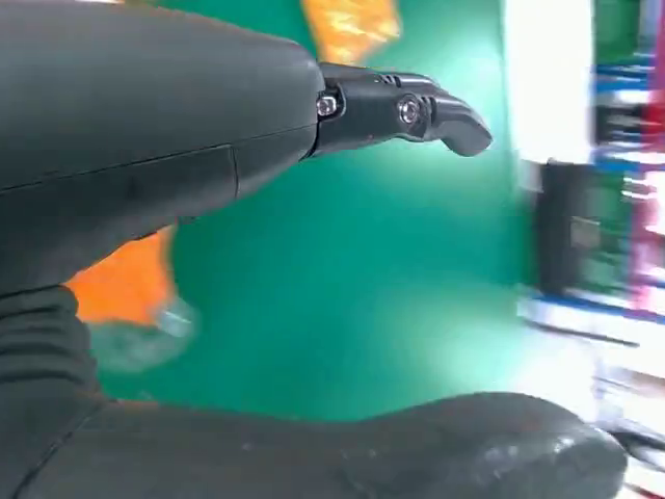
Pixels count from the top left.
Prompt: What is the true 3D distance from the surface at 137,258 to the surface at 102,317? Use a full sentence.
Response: distance from the surface at 137,258 to the surface at 102,317 is roughly 46 millimetres

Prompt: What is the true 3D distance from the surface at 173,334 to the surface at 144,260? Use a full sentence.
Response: distance from the surface at 173,334 to the surface at 144,260 is roughly 62 millimetres

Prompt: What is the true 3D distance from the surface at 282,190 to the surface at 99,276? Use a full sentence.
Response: distance from the surface at 282,190 to the surface at 99,276 is roughly 174 millimetres

